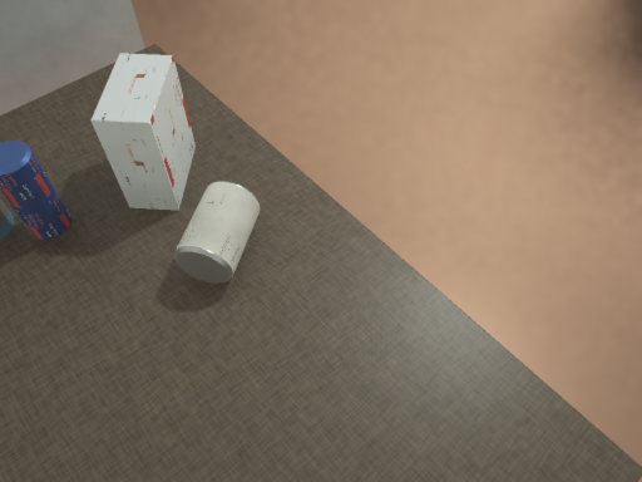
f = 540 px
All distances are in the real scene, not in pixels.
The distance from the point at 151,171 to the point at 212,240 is 133 mm.
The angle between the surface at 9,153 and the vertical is 90 deg.
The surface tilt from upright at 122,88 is 90 deg.
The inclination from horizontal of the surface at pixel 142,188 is 90 deg.
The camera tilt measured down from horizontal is 55 deg.
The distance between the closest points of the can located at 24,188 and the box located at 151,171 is 76 mm.
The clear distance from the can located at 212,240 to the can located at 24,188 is 170 mm.
